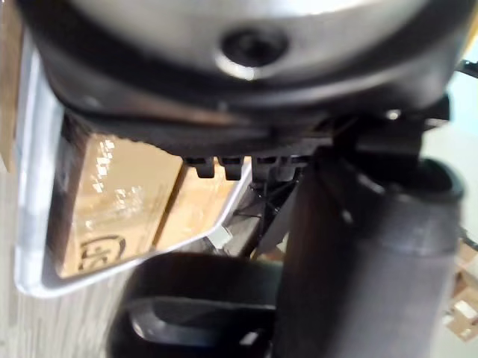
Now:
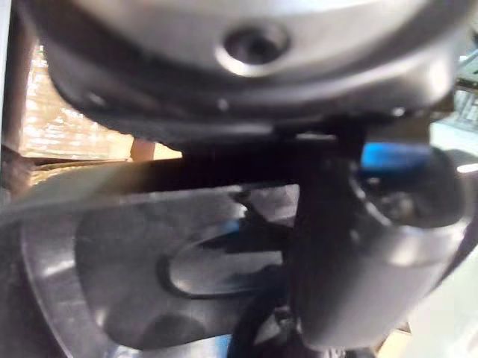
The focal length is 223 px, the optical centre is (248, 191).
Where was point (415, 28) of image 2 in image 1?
on the gripper
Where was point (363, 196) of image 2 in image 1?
moved
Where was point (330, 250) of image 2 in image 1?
on the gripper
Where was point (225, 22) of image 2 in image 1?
moved
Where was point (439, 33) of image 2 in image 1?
on the gripper
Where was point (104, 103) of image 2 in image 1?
on the gripper
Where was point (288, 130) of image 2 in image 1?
on the gripper
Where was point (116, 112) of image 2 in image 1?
on the gripper
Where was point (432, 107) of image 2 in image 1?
on the gripper
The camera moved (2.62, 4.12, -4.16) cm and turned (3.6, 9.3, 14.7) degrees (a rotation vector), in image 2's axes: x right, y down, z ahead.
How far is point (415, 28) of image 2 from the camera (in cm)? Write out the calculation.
In image 1: it moves with the camera, so can't triangulate
Depth by eye ≈ 4.2 cm
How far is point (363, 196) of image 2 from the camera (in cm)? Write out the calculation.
In image 1: it moved, so can't triangulate
Depth by eye ≈ 4.7 cm
